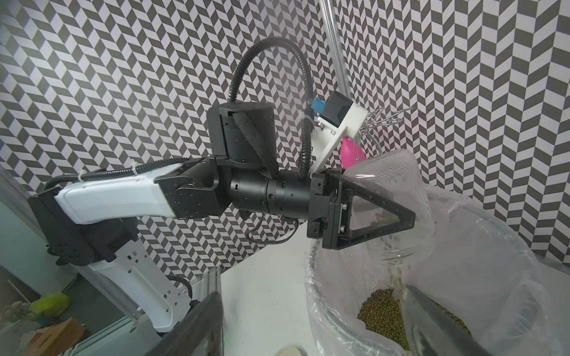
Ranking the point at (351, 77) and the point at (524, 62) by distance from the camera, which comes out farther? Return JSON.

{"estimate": "point at (351, 77)"}

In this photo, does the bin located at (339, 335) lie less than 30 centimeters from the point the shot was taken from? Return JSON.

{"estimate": true}

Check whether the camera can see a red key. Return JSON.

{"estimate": false}

